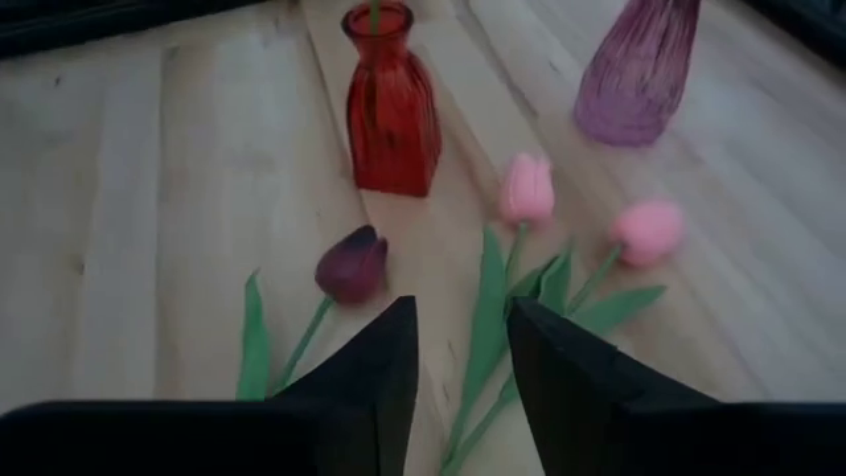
Measure the straight-line distance from the leaf @ (254,377) to the pink tulip @ (526,200). about 18.4 centimeters
What is the depth value of the green tulip stem @ (327,302)? about 24.9 centimeters
Which object, the pink tulip @ (526,200) or the leaf @ (254,377), has more distance to the camera? the pink tulip
Quick check: width of the pink tulip @ (526,200)? about 3.1 centimeters
